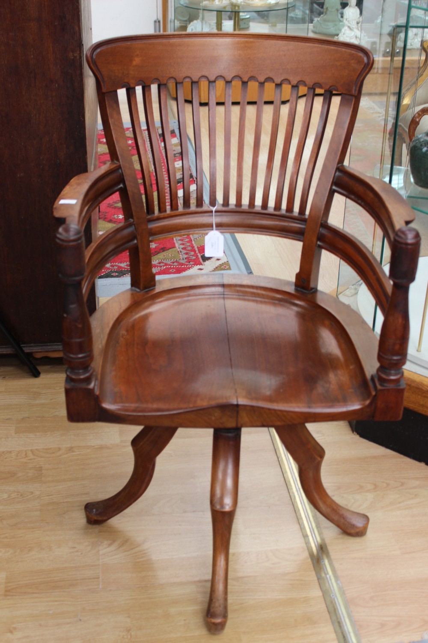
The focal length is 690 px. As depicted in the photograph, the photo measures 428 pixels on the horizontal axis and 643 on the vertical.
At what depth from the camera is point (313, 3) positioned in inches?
180

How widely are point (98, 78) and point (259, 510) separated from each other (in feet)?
3.13

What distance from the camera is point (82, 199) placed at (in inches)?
41.4

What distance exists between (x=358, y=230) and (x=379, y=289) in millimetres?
882

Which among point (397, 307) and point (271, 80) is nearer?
point (397, 307)

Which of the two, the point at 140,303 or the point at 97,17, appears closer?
the point at 140,303

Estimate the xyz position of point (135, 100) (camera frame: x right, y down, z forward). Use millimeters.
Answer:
(-141, -395, 1240)

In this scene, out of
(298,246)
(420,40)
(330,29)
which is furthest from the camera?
(330,29)

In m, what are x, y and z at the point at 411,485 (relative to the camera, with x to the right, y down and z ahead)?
(0.46, 0.38, 1.61)

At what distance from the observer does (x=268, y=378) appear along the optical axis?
1088mm

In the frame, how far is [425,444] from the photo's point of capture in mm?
1661

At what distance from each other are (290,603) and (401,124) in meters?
1.06

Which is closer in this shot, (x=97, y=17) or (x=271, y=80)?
(x=271, y=80)

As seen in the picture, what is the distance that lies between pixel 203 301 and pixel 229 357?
19 centimetres

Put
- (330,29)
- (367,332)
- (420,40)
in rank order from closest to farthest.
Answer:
1. (367,332)
2. (420,40)
3. (330,29)

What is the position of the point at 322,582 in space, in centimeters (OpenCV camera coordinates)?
(21, 52, 137)

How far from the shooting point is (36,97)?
162 centimetres

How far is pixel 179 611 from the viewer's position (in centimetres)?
131

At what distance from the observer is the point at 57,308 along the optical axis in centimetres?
188

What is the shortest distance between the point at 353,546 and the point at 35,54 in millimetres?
1289

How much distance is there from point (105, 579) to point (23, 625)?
172 millimetres

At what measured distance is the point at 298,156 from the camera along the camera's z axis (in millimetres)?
1279

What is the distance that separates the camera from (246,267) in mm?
2496
